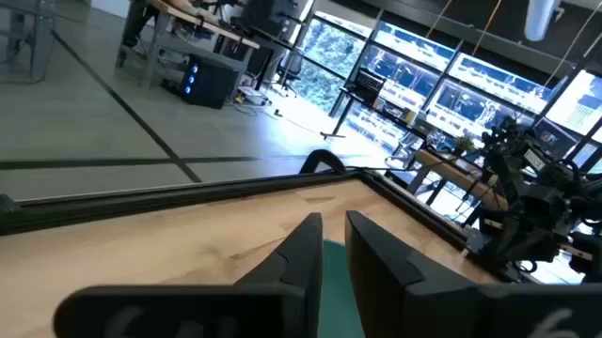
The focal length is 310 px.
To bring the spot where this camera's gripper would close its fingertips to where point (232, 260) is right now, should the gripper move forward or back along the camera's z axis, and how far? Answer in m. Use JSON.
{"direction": "forward", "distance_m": 0.234}

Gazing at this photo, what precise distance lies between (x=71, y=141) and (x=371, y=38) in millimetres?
3923

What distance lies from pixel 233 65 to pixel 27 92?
1817 mm

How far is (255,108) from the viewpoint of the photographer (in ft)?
13.308

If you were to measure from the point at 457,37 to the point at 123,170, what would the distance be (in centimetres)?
413.6

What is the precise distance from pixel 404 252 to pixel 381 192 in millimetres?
742

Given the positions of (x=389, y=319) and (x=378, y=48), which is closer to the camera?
(x=389, y=319)

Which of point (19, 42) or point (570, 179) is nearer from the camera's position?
point (570, 179)

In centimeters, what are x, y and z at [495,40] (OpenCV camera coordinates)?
(238.2, -164.2, 375.6)

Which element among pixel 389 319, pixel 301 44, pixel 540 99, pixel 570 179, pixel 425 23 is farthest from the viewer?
pixel 301 44

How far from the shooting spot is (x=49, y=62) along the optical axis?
2.452 m

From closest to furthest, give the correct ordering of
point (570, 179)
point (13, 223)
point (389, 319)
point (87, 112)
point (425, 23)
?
point (389, 319) < point (13, 223) < point (570, 179) < point (87, 112) < point (425, 23)

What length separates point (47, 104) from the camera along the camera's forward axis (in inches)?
75.29

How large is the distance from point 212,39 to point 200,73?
636mm

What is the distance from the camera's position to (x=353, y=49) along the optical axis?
176.60 inches

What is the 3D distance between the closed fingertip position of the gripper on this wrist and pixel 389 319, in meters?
0.046

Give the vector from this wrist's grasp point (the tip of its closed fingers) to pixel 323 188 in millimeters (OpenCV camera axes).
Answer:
(31, 15, 544)

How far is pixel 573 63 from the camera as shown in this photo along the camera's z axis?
135.83 inches

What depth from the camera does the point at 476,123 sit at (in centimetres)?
393.0

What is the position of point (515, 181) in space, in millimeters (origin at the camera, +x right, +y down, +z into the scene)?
(492, 22, 700)

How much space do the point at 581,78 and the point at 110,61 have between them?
5.185 meters

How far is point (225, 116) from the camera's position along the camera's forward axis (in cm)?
321.6

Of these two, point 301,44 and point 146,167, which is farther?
point 301,44

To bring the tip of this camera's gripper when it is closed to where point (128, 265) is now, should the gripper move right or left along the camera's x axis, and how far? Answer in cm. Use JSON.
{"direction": "left", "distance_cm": 17.1}

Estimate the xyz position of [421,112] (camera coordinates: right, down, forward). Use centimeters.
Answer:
(161.3, -82.5, 415.9)

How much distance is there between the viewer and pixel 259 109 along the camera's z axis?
161.65 inches

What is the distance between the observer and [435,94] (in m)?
4.102
